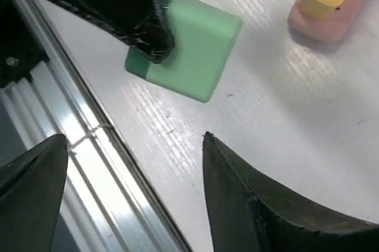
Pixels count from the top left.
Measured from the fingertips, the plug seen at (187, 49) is 2.0 inches away.
